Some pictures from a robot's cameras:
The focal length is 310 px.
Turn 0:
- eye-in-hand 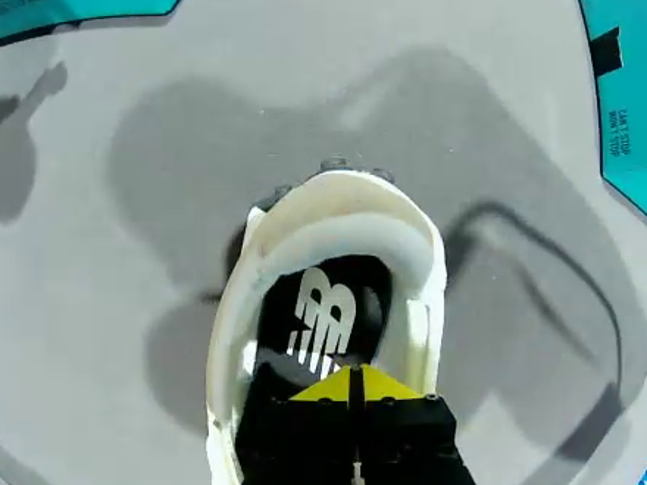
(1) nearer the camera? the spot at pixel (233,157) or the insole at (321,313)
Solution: That would be the insole at (321,313).
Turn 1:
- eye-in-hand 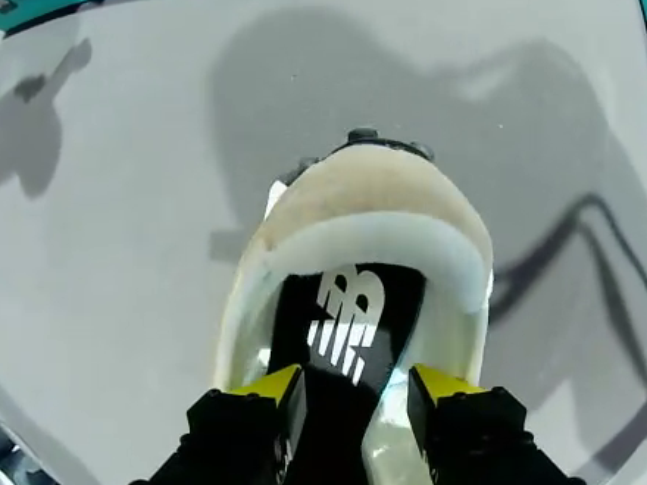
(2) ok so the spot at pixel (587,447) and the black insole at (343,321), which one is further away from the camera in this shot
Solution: The spot at pixel (587,447) is further.
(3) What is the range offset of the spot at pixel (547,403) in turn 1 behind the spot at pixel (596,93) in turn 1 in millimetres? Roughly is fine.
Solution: Around 26 mm, I think.
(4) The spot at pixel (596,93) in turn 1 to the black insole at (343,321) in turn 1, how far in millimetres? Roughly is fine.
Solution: Estimated: 238 mm.
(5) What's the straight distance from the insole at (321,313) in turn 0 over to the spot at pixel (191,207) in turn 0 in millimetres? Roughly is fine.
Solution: About 104 mm.
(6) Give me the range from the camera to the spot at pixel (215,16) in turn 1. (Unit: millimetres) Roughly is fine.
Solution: I'd estimate 157 mm.
